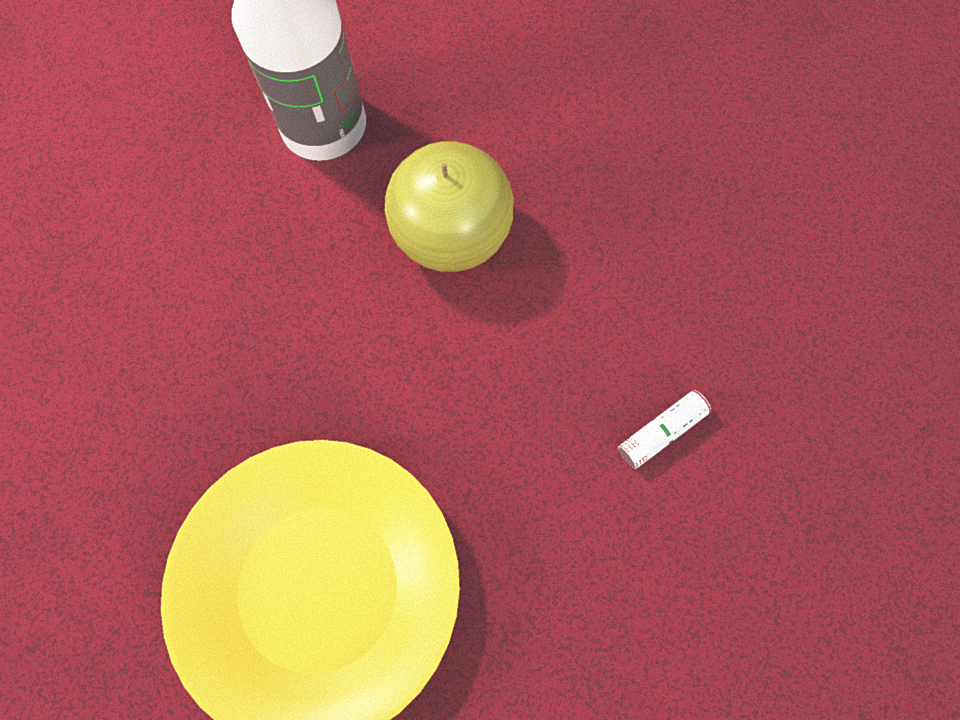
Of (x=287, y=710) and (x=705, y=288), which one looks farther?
(x=705, y=288)

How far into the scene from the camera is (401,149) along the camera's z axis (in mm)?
501

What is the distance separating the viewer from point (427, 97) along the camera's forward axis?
0.51 metres

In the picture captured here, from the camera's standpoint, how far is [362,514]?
427 millimetres

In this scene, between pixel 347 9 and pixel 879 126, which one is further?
pixel 347 9

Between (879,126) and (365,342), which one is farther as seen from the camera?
(879,126)

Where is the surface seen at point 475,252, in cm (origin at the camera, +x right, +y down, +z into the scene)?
(-0.2, -5.5, 43.6)

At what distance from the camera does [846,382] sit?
44.7 centimetres

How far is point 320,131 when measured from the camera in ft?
1.55

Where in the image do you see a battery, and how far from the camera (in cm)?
[664, 429], 42.7 cm

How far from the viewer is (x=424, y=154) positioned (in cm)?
43.2

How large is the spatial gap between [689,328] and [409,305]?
0.15 m

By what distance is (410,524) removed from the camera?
41.7cm

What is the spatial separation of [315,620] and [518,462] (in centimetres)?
12.7

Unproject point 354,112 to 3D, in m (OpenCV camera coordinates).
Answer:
(-0.071, -0.141, 0.481)

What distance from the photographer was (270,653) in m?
0.41

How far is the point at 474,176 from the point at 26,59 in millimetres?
316

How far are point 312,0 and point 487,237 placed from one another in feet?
0.46
